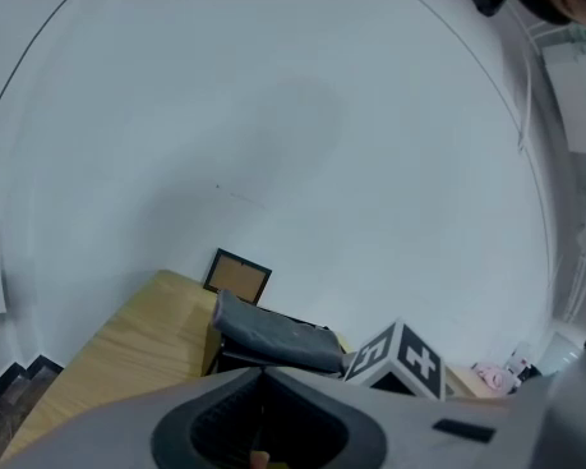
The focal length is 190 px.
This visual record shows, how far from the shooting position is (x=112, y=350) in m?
0.153

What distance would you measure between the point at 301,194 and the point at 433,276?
59.9 centimetres

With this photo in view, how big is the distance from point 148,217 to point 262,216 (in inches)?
11.26

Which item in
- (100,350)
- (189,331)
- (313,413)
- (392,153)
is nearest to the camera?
(313,413)

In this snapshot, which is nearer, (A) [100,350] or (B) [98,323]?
(A) [100,350]

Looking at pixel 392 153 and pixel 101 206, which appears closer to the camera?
pixel 101 206

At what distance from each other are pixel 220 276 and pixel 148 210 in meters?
0.248

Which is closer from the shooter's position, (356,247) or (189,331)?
(189,331)

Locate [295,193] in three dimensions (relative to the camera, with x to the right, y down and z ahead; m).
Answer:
(0.007, -0.102, 0.489)

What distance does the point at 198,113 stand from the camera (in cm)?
40.0

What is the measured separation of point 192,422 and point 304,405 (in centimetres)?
4.6

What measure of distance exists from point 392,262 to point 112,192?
0.825 meters

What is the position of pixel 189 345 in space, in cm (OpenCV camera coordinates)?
(-16.1, 17.4, 24.3)

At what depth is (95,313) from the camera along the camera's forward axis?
0.369 metres

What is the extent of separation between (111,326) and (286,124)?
54.5cm

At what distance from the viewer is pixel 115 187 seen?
36.3cm

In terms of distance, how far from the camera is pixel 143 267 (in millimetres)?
407

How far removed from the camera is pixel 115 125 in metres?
0.341

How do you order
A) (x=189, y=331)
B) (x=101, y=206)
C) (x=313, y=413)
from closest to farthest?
(x=313, y=413)
(x=189, y=331)
(x=101, y=206)

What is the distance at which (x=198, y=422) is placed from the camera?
0.042 meters

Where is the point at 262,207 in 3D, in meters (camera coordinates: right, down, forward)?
(-0.074, -0.067, 0.472)

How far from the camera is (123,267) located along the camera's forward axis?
390 mm

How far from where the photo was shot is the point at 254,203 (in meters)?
0.466
